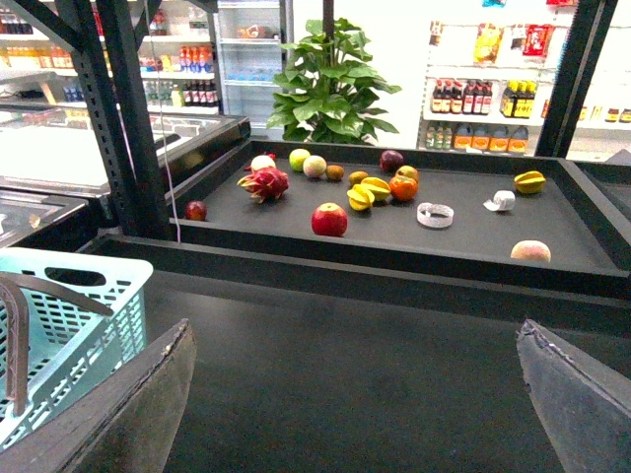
Q1. Any idea how wide the tape roll at column 435, row 216 is in cm?
A1. 9.9

Q2. The tape roll at column 435, row 216 or the basket at column 77, row 345, farther from camera?
A2. tape roll

Q3. what depth is the red apple at column 329, row 219 at
(in cm)
A3. 104.5

